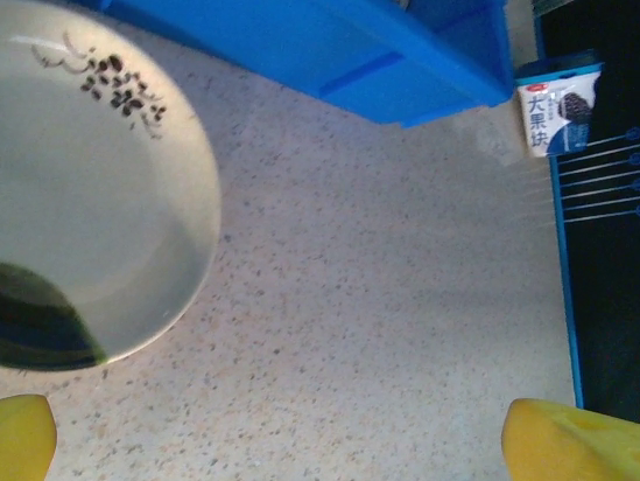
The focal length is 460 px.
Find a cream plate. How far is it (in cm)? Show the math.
Position in the image: (36, 187)
Endpoints: (59, 7), (59, 371)
Size in the image = 371 - 7 = 364 px
Real size ≈ 15.0 cm
Distance = focal length * real size / size in the image = 460 * 15.0 / 364 = 19.0 cm
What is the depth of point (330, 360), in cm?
30.2
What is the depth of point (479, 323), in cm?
45.2
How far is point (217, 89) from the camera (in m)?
0.264
